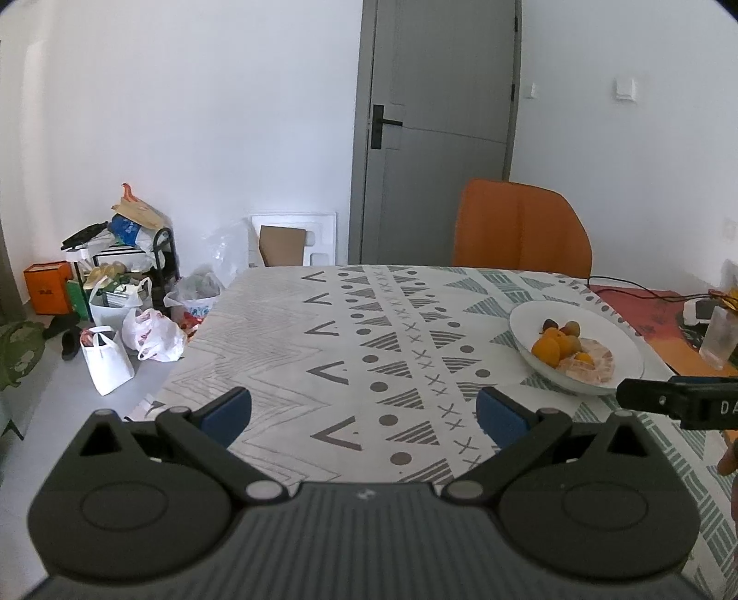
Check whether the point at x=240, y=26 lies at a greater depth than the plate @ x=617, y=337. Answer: Yes
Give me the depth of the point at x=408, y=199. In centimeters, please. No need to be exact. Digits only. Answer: 174
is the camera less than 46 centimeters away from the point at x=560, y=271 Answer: No
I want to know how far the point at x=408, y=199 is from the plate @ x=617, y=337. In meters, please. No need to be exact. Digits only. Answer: 1.48
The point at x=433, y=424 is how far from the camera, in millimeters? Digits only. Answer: 309
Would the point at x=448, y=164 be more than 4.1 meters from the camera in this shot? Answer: No
